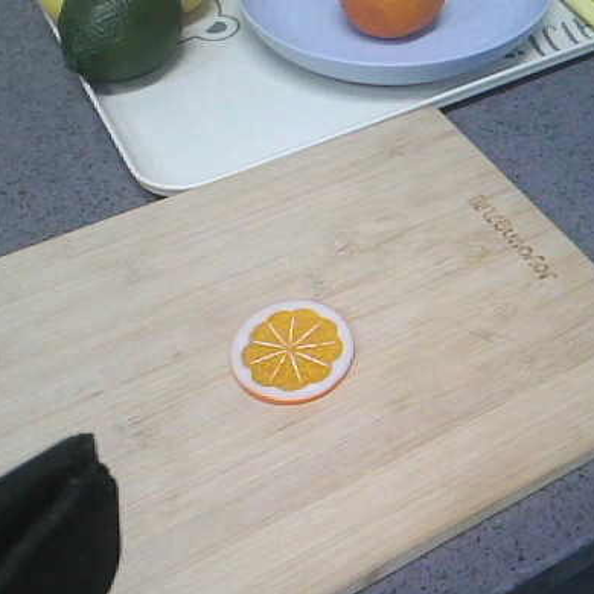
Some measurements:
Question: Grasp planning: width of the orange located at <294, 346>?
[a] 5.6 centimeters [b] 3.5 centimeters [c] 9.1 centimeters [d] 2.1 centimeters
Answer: a

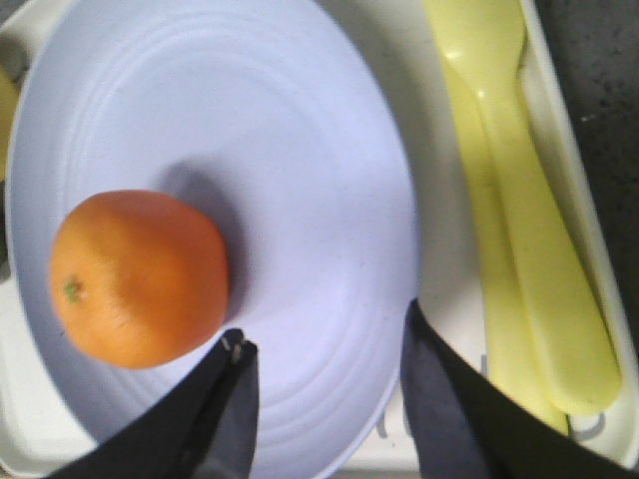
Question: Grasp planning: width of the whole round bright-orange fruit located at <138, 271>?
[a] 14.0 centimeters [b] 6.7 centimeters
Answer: b

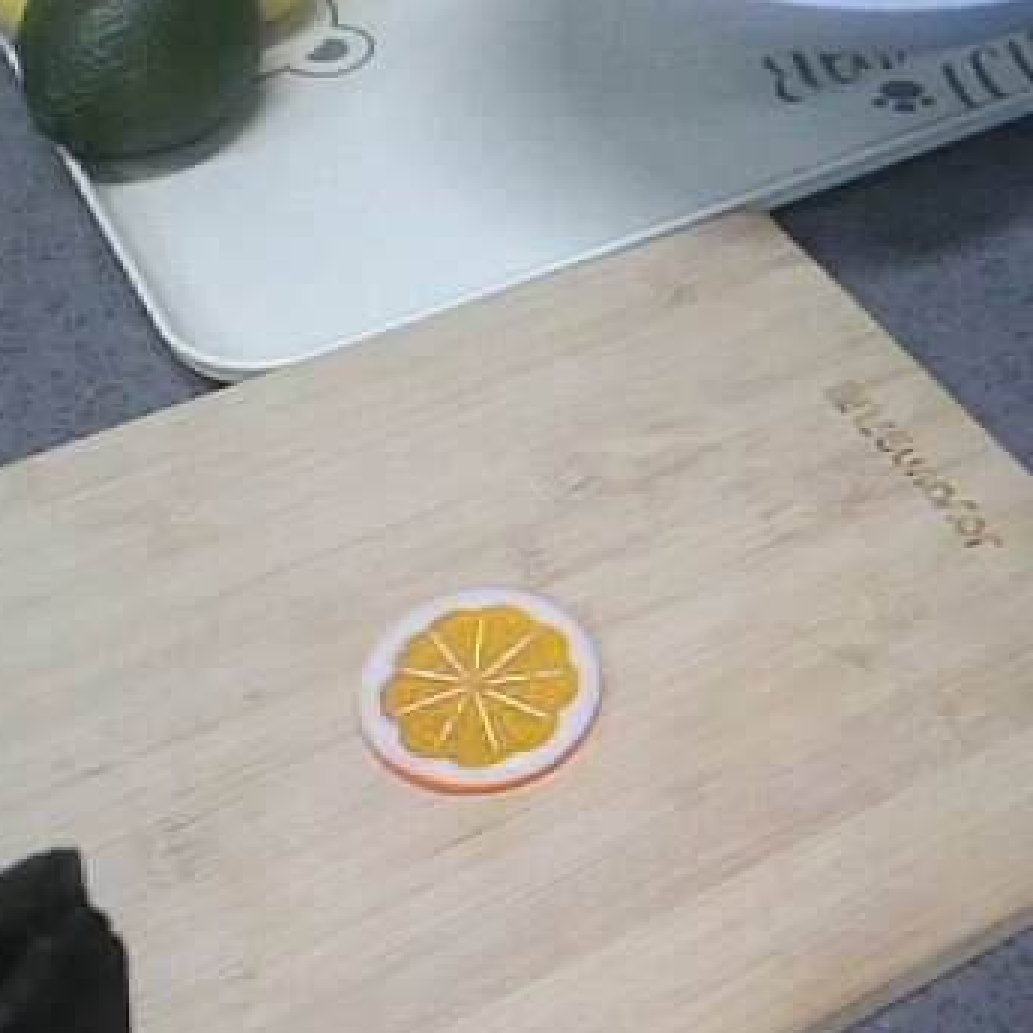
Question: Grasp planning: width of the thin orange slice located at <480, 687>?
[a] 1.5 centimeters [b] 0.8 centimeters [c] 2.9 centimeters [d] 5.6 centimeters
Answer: d

